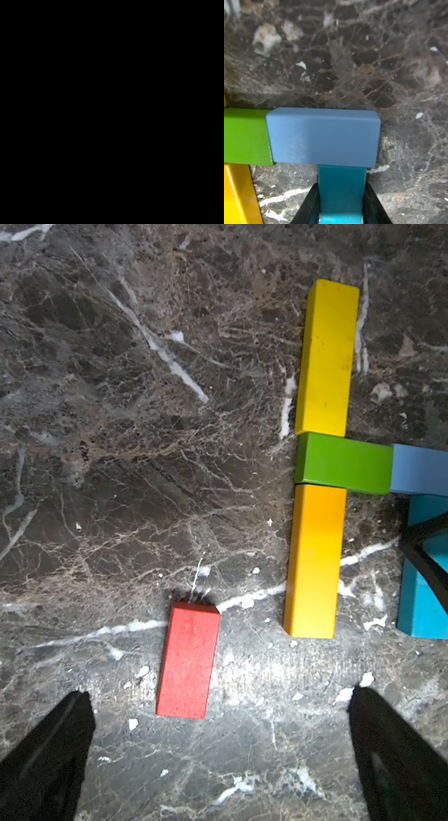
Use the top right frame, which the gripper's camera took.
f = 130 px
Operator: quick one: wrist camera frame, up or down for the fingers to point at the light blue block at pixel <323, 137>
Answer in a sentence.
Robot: To aim directly at the light blue block at pixel <323, 137>, the end effector must shift, in its own camera frame, up.
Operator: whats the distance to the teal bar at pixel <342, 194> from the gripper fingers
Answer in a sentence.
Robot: The distance from the fingertips to the teal bar at pixel <342, 194> is 17 mm.
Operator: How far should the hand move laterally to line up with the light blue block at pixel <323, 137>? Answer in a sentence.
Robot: The side-to-side move that centers the gripper on the light blue block at pixel <323, 137> is 9 mm to the left.
